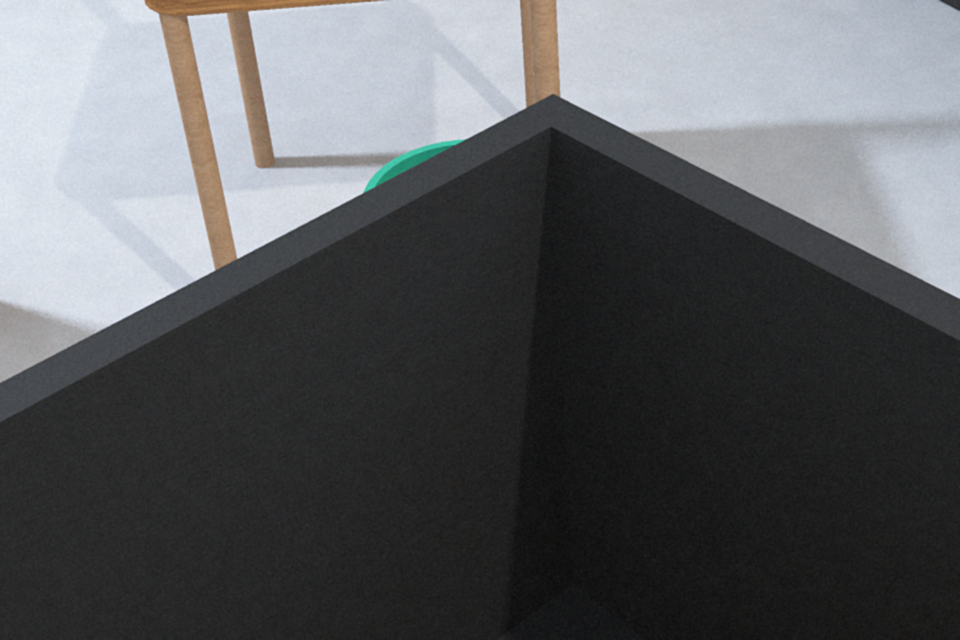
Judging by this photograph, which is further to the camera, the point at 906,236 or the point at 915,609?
the point at 906,236

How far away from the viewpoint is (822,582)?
1.258 feet

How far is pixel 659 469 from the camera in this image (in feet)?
1.369

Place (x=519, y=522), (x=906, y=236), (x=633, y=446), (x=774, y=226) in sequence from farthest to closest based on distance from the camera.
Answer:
(x=906, y=236) > (x=519, y=522) > (x=633, y=446) > (x=774, y=226)

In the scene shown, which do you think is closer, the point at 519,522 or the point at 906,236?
the point at 519,522

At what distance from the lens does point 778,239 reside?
34.0 cm

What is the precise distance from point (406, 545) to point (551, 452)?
0.053 m

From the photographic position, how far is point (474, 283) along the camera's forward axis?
1.279ft

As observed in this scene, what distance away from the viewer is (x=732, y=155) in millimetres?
2093

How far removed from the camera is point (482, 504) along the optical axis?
0.435 metres

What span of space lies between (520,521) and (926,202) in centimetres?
163.7

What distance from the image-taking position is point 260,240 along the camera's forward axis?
201.5cm

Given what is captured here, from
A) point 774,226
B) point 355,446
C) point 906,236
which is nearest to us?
point 774,226

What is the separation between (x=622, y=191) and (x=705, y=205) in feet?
0.089

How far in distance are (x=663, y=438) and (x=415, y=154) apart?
15.7cm

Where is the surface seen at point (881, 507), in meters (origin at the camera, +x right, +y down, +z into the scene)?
(0.091, 0.042, 0.352)

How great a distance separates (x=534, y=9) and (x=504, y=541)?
120.9 centimetres

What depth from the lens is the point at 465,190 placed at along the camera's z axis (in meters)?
0.372

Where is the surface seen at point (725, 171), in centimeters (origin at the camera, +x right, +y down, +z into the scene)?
(32.6, -19.7, 206.4)

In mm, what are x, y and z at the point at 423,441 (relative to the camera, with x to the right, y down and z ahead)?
(-15, 32, 404)

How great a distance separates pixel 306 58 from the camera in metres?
2.386

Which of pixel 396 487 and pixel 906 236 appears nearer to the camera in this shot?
pixel 396 487

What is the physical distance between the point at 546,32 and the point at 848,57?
81.8 centimetres
